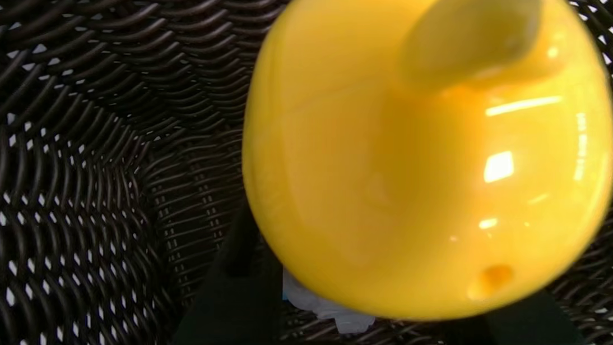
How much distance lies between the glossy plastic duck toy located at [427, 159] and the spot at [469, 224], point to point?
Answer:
1.4 cm
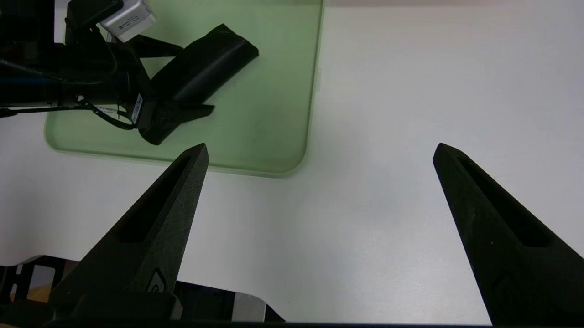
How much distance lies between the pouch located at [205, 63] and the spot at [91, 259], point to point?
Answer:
32.7 cm
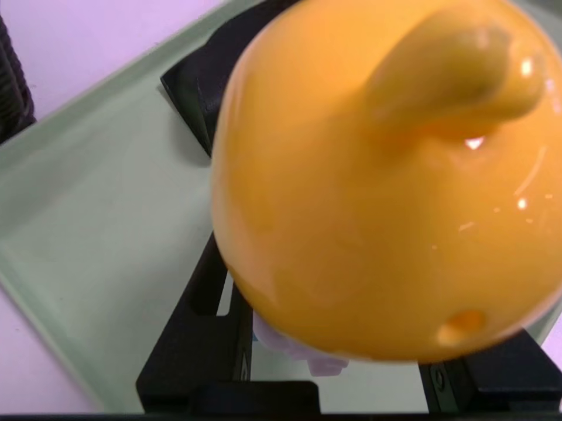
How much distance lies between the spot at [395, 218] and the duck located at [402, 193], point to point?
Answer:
0.4 cm
